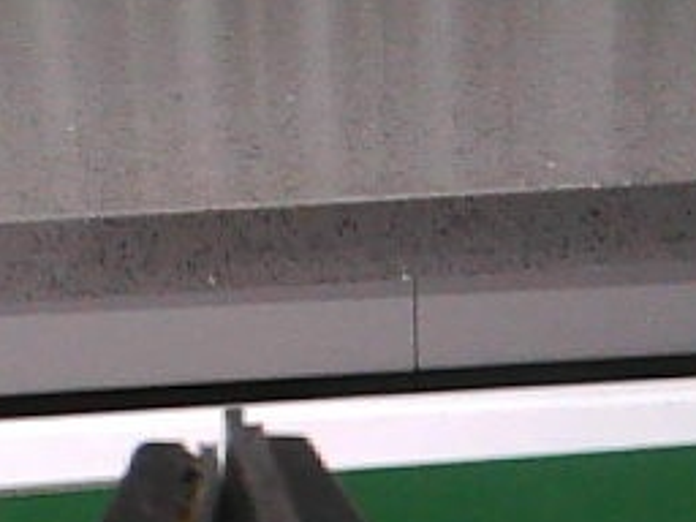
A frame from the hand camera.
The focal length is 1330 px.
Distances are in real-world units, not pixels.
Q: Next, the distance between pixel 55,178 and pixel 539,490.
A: Roughly 0.304 metres.
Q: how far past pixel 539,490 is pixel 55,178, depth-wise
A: Roughly 0.212 metres.
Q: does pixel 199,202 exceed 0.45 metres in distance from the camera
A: Yes.
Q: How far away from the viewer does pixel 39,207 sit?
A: Roughly 0.569 metres.
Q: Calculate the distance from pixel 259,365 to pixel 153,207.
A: Roughly 0.091 metres.
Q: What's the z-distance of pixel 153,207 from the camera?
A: Roughly 0.566 metres.
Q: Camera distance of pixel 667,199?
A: Roughly 0.585 metres.
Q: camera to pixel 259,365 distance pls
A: Roughly 0.604 metres.
